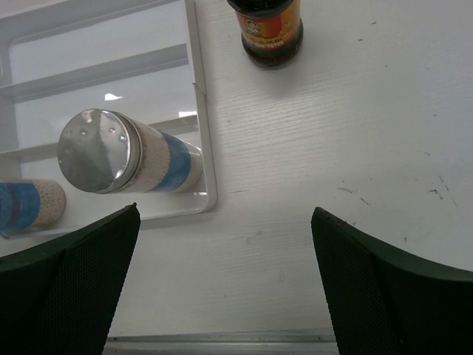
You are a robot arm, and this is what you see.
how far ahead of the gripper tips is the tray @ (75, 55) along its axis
Approx. 0.276 m
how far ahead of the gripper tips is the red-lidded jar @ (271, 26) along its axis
Approx. 0.176 m
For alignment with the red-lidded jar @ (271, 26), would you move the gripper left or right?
Right
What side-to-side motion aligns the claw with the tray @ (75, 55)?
Left by 0.204 m
